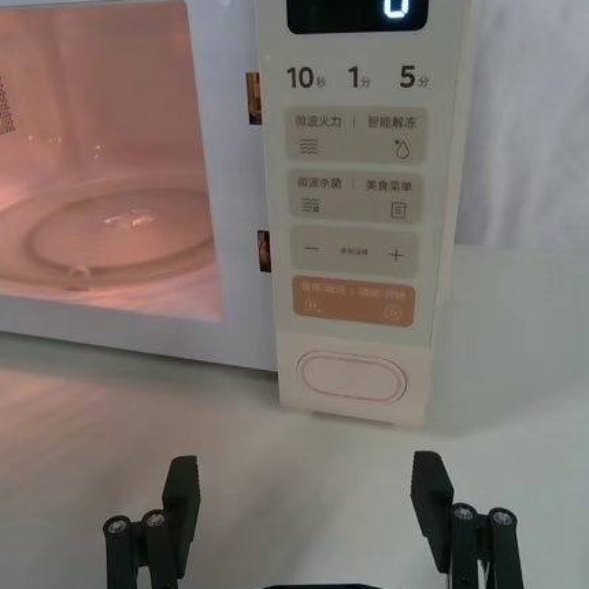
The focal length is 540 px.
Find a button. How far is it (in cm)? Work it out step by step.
Position in the image: (330, 373)
Edge pixels: (298, 369), (405, 383)
Size in the image = sqrt((405 - 298)^2 + (383 - 369)^2) = 108 px
Physical size ≈ 5.6 cm
Depth = focal length * physical size / size in the image = 540 * 5.6 / 108 = 28.0 cm
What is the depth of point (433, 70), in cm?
20.1
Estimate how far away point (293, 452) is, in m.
0.293
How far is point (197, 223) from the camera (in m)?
0.444
